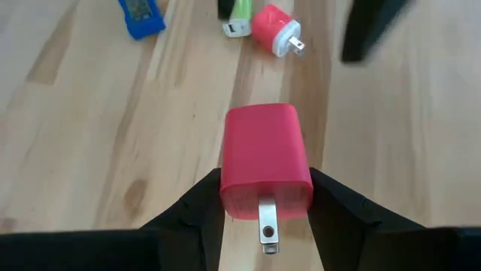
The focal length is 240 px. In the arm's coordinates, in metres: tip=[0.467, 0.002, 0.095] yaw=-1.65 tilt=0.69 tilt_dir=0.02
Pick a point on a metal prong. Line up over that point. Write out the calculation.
Metal prong: at (267, 214)
Spot straight below the gripper: (268, 176)
Error right in the picture: about -0.001 m
Error up in the picture: about -0.016 m
Picture right, in the arm's axes = (cos(yaw), sin(yaw)) = (cos(-1.65), sin(-1.65)) = (-0.079, -0.997)
Picture up, in the arm's axes = (-sin(yaw), cos(yaw)) = (0.997, -0.079)
Move = error right * picture right + error up * picture up = -0.001 * (-0.079, -0.997) + (-0.016) * (0.997, -0.079) = (-0.016, 0.002) m
New position = tip + move = (0.467, 0.002) + (-0.016, 0.002) = (0.451, 0.004) m
Distance to move = sqrt((-0.016)^2 + 0.002^2) = 0.016 m
Already lined up (within 0.02 m)? 0.016 < 0.02, so yes
